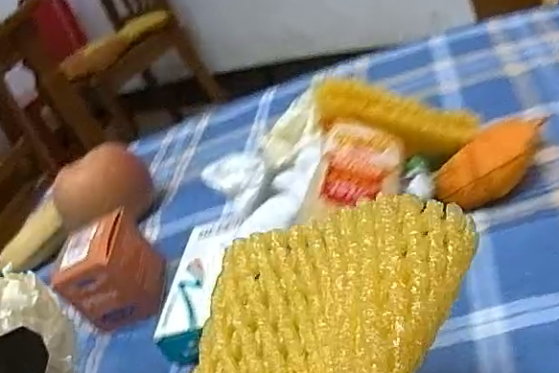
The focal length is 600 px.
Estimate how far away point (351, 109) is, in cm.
29.0
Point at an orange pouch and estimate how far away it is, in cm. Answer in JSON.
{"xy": [488, 161], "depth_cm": 27.2}
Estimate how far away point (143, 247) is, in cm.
32.7
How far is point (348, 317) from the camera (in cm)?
13.9
